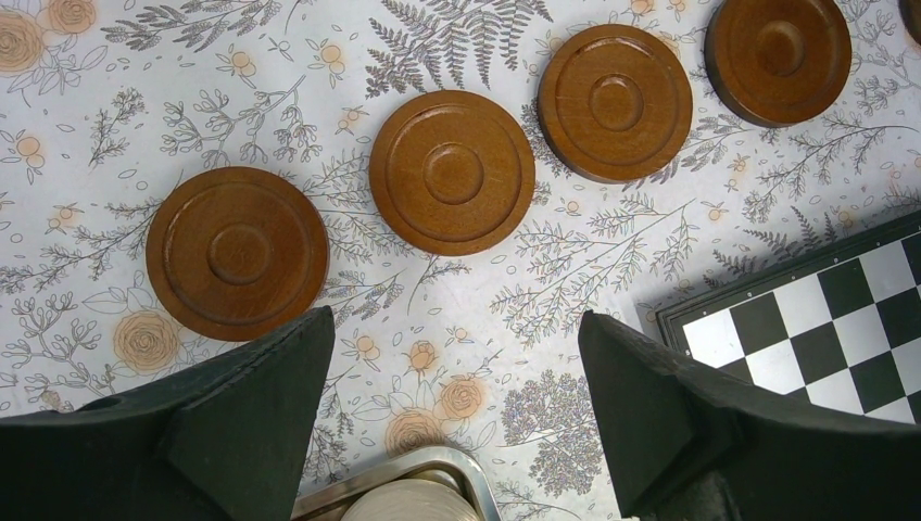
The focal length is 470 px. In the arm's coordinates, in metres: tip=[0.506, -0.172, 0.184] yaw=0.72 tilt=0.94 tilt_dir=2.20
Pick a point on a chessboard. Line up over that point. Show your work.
Chessboard: pixel (807, 330)
Where the gripper would land: (428, 307)
Gap right in the image ≈ 0.265 m
Gap up in the image ≈ -0.015 m
Image right, in the arm's axes = (cos(yaw), sin(yaw)) = (cos(0.72), sin(0.72)) = (0.752, 0.659)
Image up, in the arm's axes = (-sin(yaw), cos(yaw)) = (-0.659, 0.752)
Move = gap right × image right + gap up × image up = 0.265 × (0.752, 0.659) + (-0.015) × (-0.659, 0.752) = (0.209, 0.163) m
Goal = tip + move = (0.506, -0.172) + (0.209, 0.163) = (0.715, -0.009) m
Distance to move = √(0.209² + 0.163²) = 0.265 m
Lined up before the move (within 0.02 m)? 0.265 ≥ 0.02, so no
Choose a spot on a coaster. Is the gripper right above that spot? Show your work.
Coaster: pixel (238, 250)
Where the gripper would land: (428, 307)
Gap right in the image ≈ -0.120 m
Gap up in the image ≈ 0.036 m
Image right, in the arm's axes = (cos(yaw), sin(yaw)) = (cos(0.72), sin(0.72)) = (0.752, 0.659)
Image up, in the arm's axes = (-sin(yaw), cos(yaw)) = (-0.659, 0.752)
Move = gap right × image right + gap up × image up = -0.120 × (0.752, 0.659) + 0.036 × (-0.659, 0.752) = (-0.114, -0.052) m
Goal = tip + move = (0.506, -0.172) + (-0.114, -0.052) = (0.392, -0.224) m
Distance to move = √((-0.114)² + (-0.052)²) = 0.125 m
Lined up (within 0.02 m)? 0.125 ≥ 0.02, so no
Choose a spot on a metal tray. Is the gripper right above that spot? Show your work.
Metal tray: pixel (442, 466)
Where the gripper would land: (428, 307)
Gap right in the image ≈ 0.010 m
Gap up in the image ≈ -0.103 m
Image right, in the arm's axes = (cos(yaw), sin(yaw)) = (cos(0.72), sin(0.72)) = (0.752, 0.659)
Image up, in the arm's axes = (-sin(yaw), cos(yaw)) = (-0.659, 0.752)
Move = gap right × image right + gap up × image up = 0.010 × (0.752, 0.659) + (-0.103) × (-0.659, 0.752) = (0.075, -0.071) m
Goal = tip + move = (0.506, -0.172) + (0.075, -0.071) = (0.581, -0.243) m
Distance to move = √(0.075² + (-0.071)²) = 0.103 m
Lined up (within 0.02 m)? 0.103 ≥ 0.02, so no
